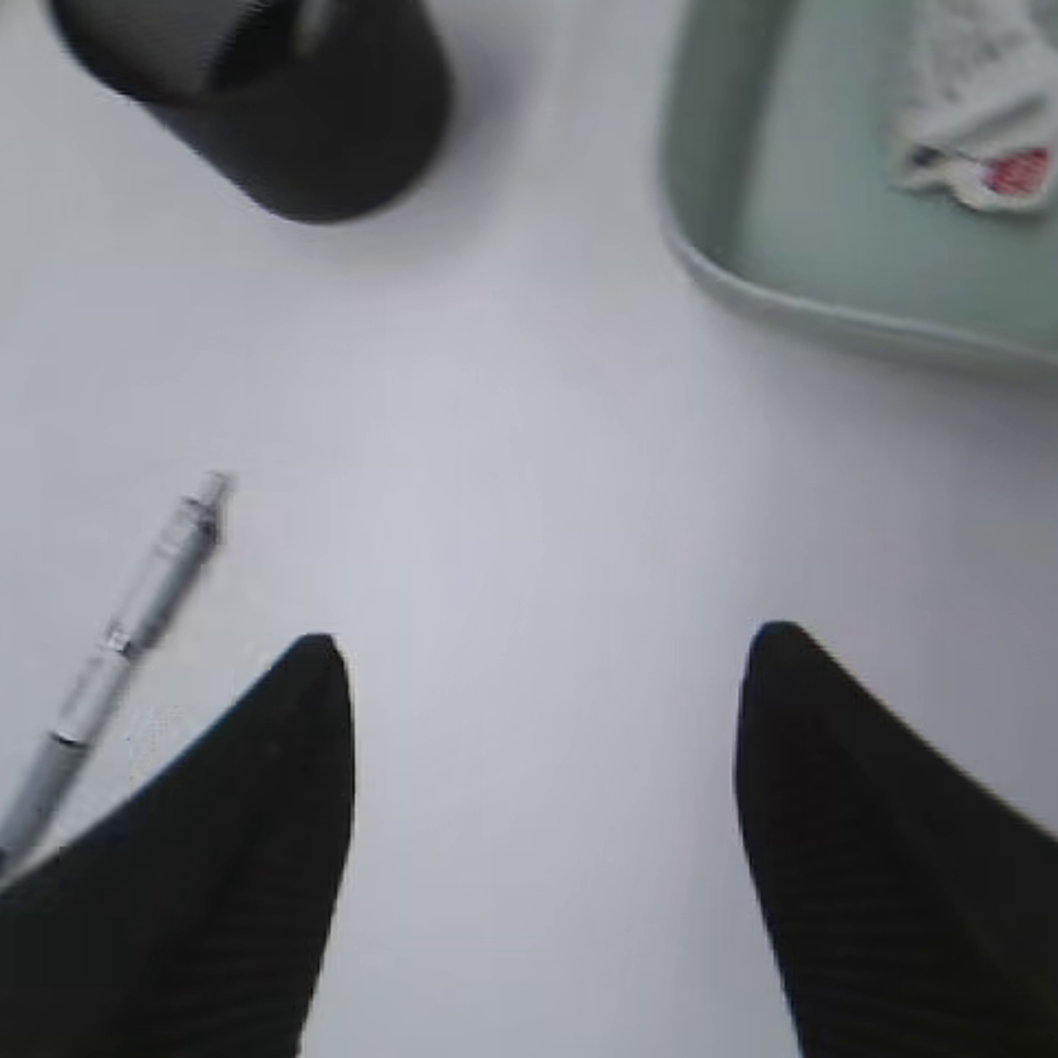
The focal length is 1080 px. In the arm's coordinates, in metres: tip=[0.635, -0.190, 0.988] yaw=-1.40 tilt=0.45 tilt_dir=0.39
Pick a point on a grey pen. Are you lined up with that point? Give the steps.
Grey pen: pixel (188, 541)
Spot straight below the gripper: (607, 576)
Offset right in the image: about -0.130 m
Offset up in the image: about 0.011 m
Image right, in the arm's axes = (cos(yaw), sin(yaw)) = (cos(-1.40), sin(-1.40)) = (0.170, -0.985)
Image up, in the arm's axes = (-sin(yaw), cos(yaw)) = (0.985, 0.170)
Move = offset right * image right + offset up * image up = -0.130 * (0.170, -0.985) + 0.011 * (0.985, 0.170) = (-0.011, 0.130) m
Goal = tip + move = (0.635, -0.190) + (-0.011, 0.130) = (0.624, -0.060) m
Distance to move = sqrt((-0.011)^2 + 0.130^2) = 0.130 m
Lined up (within 0.02 m)? 0.130 >= 0.02, so no
